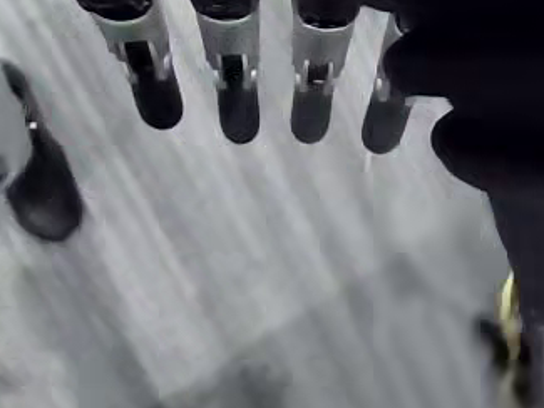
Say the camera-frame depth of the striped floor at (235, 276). 0.633 metres
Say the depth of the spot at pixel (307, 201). 0.663 metres
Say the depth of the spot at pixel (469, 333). 0.739 metres
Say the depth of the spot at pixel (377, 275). 0.693 metres
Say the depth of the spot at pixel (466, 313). 0.737 metres
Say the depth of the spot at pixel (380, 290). 0.694 metres
